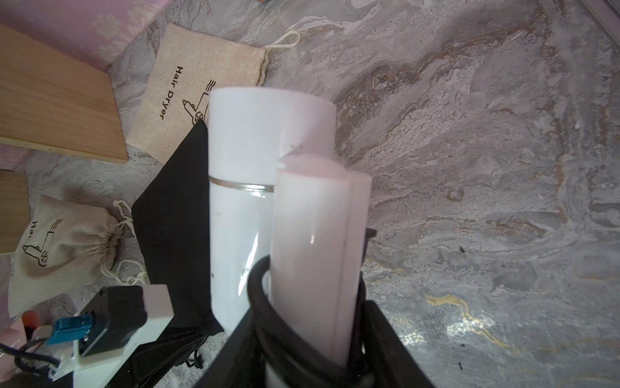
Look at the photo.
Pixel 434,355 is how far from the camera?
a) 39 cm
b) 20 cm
b)
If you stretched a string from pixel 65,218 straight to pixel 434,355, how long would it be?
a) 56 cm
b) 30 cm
a)
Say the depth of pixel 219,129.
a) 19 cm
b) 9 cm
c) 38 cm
b)
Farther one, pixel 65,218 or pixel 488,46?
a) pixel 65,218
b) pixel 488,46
a)
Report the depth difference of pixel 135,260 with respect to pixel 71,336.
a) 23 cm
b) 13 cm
a)
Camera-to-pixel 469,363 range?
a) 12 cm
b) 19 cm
b)
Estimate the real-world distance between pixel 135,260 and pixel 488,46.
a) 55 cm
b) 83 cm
a)
